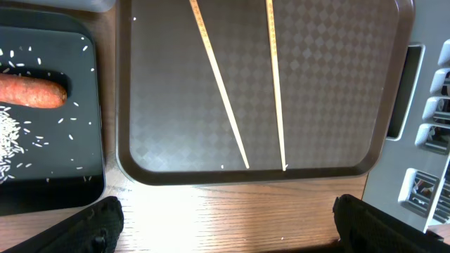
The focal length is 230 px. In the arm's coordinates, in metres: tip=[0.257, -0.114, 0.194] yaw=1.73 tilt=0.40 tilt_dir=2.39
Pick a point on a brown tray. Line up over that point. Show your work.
Brown tray: at (342, 38)
Spot straight below the gripper: (174, 121)
Offset right in the picture: about 0.241 m
Offset up in the picture: about 0.110 m
Picture right, in the arm's axes = (cos(yaw), sin(yaw)) = (cos(1.73), sin(1.73)) = (-0.159, 0.987)
Picture up, in the arm's axes = (-sin(yaw), cos(yaw)) = (-0.987, -0.159)
Move = offset right * picture right + offset up * picture up = 0.241 * (-0.159, 0.987) + 0.110 * (-0.987, -0.159) = (-0.147, 0.220) m
New position = tip + move = (0.257, -0.114) + (-0.147, 0.220) = (0.110, 0.106) m
Length of the move = sqrt((-0.147)^2 + 0.220^2) = 0.265 m
Lined up before the move (within 0.02 m)? 0.265 >= 0.02, so no
